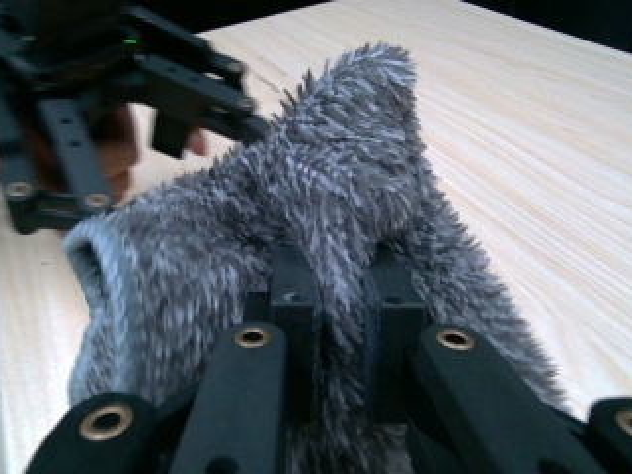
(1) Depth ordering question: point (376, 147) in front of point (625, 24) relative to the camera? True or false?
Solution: true
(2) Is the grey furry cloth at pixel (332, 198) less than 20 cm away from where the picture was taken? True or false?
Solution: true
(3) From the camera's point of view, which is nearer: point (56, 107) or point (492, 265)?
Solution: Point (56, 107) is closest.
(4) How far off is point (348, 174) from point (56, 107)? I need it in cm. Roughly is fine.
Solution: Around 12 cm, point to point.
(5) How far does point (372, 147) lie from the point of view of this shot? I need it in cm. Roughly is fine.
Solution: Roughly 9 cm from the viewpoint.
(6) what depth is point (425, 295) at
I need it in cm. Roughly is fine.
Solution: It's roughly 10 cm from the lens.
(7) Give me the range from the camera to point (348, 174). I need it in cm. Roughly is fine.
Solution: Depth: 9 cm.
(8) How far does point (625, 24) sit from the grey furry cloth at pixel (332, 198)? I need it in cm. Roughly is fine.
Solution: It comes to 170 cm.
